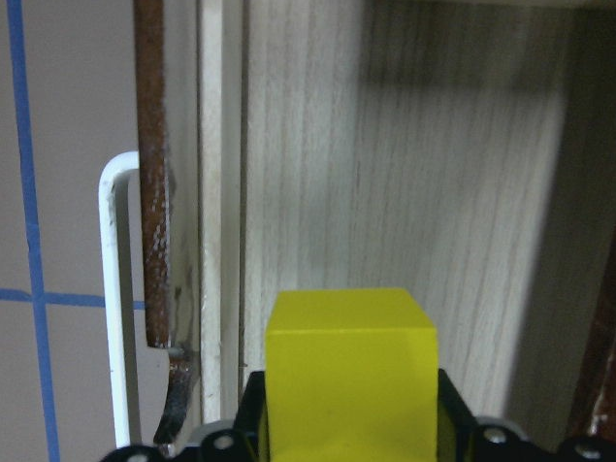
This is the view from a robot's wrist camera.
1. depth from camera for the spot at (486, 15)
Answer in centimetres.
The depth is 19.2 centimetres.
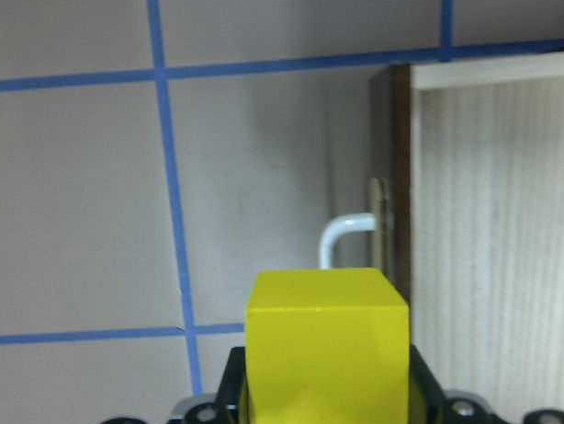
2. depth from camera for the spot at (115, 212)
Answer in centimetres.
The depth is 39.2 centimetres.
